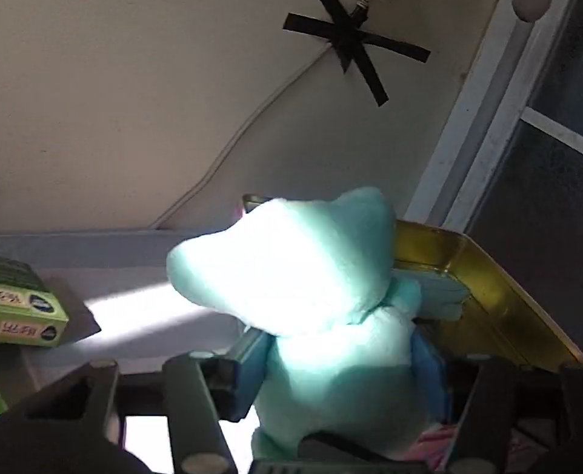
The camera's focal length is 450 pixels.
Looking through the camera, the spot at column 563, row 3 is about fifty-three centimetres away.
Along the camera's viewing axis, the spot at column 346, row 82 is fifty-three centimetres out.
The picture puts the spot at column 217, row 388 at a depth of ten centimetres.
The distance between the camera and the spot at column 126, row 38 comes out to thirty-seven centimetres.
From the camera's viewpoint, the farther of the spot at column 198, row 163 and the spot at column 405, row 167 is the spot at column 405, row 167.
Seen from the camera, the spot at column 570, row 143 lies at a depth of fifty-six centimetres.
